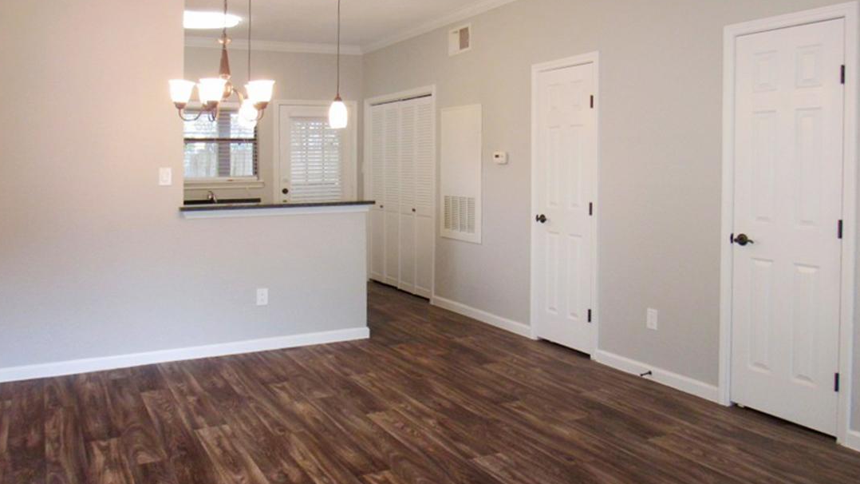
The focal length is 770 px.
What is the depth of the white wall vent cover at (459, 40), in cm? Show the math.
Edges: (459, 26), (459, 53)
Real span ≈ 22.9 cm
Span in the image = 53 - 26 = 27 px
Distance = focal length · real span / span in the image = 770 · 22.9 / 27 = 653.1 cm
